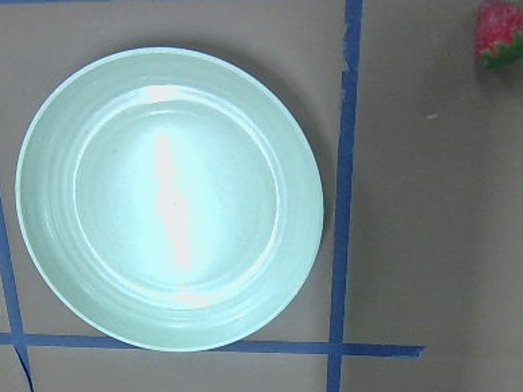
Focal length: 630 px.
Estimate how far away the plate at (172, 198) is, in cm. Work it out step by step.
Physical size ≈ 19.5 cm
Edge pixels: (16, 199), (322, 199)
Size in the image = 322 - 16 = 306 px
Distance from the camera = focal length · physical size / size in the image = 630 · 19.5 / 306 = 40.1 cm
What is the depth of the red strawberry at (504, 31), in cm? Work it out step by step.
Physical size ≈ 3.3 cm
Edge pixels: (504, 2), (504, 64)
Size in the image = 64 - 2 = 62 px
Distance from the camera = focal length · physical size / size in the image = 630 · 3.3 / 62 = 33.5 cm
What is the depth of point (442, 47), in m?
0.372
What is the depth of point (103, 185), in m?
0.414
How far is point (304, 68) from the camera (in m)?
0.382
